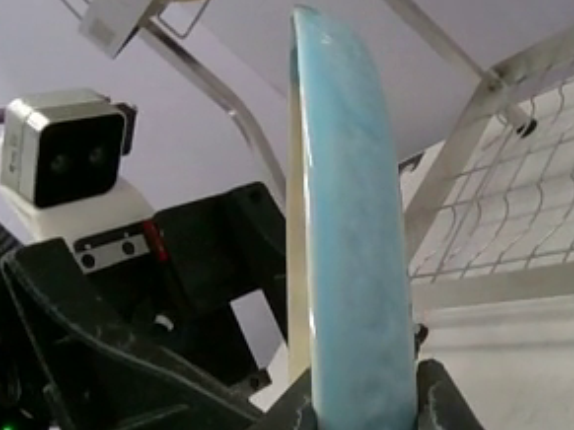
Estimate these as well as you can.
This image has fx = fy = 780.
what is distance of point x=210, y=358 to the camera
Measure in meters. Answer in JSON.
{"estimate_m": 0.358}

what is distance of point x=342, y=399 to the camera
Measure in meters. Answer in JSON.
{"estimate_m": 0.105}

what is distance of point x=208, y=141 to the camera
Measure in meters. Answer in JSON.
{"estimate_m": 1.049}

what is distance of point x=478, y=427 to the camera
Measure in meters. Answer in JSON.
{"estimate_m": 0.100}

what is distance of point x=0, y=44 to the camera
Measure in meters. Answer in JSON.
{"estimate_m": 0.969}

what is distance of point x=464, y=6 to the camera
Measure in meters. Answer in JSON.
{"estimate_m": 0.821}

